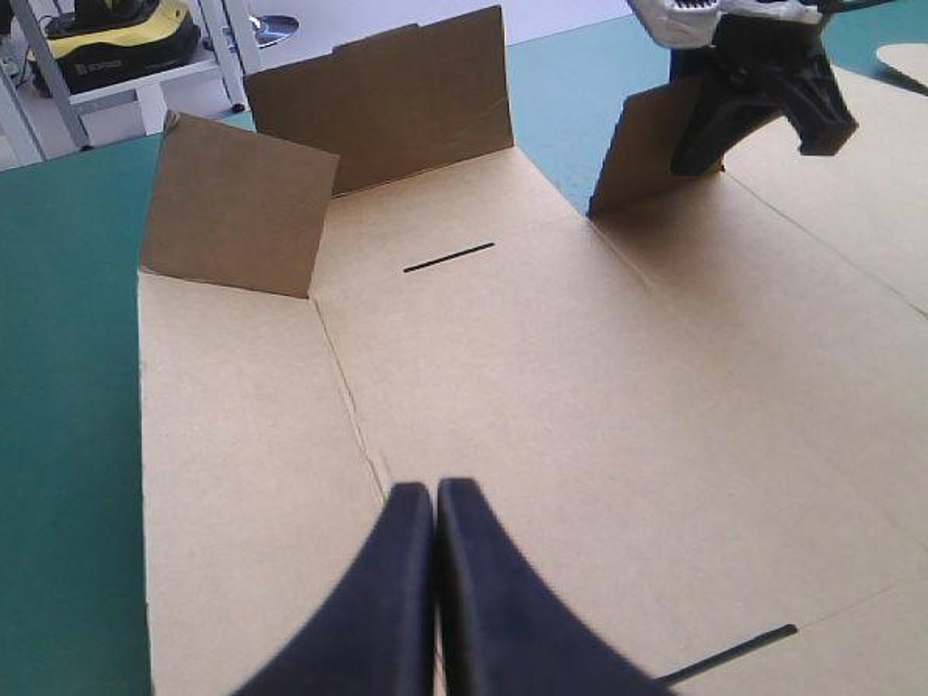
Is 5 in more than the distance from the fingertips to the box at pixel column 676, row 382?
No
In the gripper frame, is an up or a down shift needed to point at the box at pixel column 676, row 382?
Down
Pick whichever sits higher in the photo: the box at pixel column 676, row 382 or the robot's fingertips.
The box at pixel column 676, row 382
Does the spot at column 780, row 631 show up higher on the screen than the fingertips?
No
